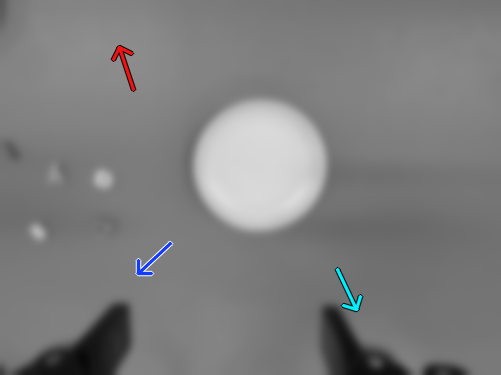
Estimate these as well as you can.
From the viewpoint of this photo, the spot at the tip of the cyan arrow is 23.3 inches away.
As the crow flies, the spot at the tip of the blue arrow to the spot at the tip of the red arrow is 14.4 inches.
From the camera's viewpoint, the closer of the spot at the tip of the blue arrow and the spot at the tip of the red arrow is the spot at the tip of the red arrow.
